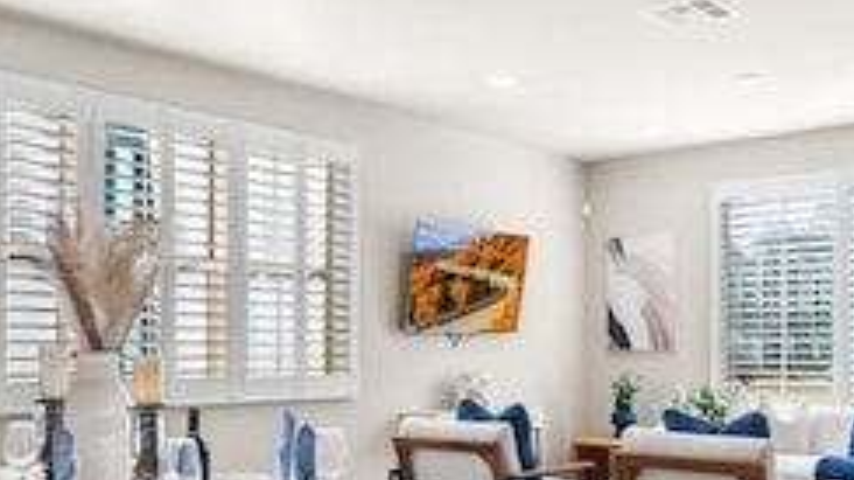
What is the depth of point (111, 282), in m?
2.570
